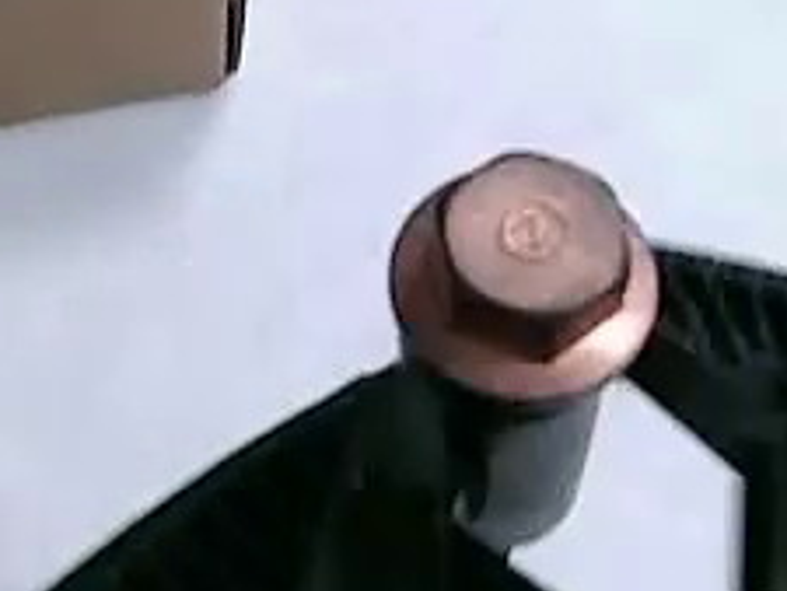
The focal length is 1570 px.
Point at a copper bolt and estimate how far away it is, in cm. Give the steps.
Location: (522, 278)
Endpoints: (393, 278), (655, 278)
Size in pixels = 655 - 393 = 262 px
Physical size ~ 2.1 cm
Distance from the camera = focal length * physical size / size in pixels = 1570 * 2.1 / 262 = 12.6 cm
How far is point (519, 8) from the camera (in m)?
0.337
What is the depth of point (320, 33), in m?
0.324
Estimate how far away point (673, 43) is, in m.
0.340
